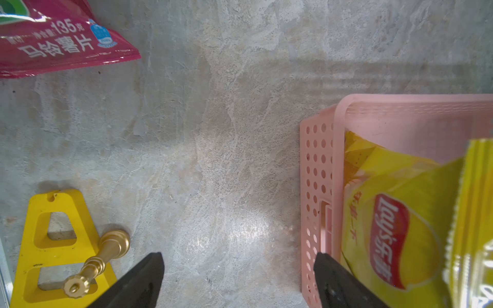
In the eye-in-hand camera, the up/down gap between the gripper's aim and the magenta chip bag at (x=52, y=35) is 10.8 cm up.
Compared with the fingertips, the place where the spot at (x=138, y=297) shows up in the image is lower.
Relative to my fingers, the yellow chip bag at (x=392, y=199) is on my right.
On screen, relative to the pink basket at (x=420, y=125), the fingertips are lower.
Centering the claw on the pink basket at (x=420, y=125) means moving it 27.5 cm right and 1.6 cm up.
